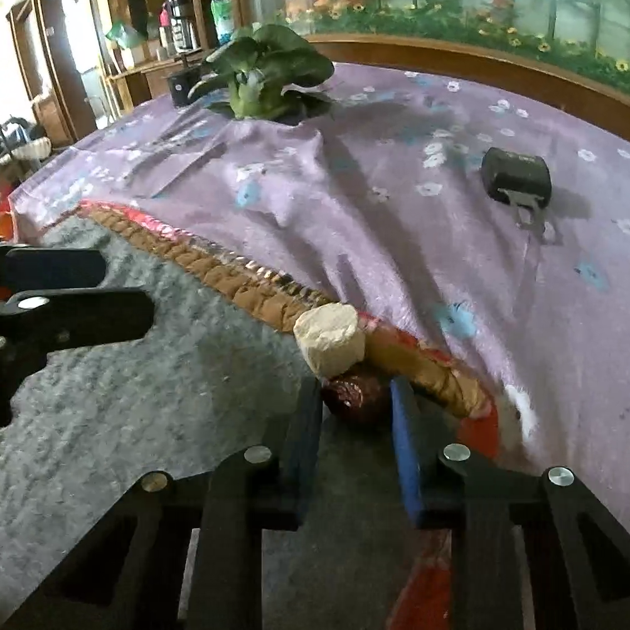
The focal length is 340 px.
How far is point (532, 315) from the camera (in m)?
0.16
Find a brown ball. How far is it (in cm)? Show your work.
Pixel: (356, 397)
Edge pixels: (345, 372), (375, 424)
Size in the image = sqrt((375 - 345)^2 + (424 - 372)^2) = 60 px
True size: about 2.1 cm
Depth = focal length * true size / size in the image = 340 * 2.1 / 60 = 11.9 cm
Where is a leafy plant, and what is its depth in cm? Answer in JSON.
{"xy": [263, 58], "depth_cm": 27.4}
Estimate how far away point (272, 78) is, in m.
0.26
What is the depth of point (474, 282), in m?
0.17
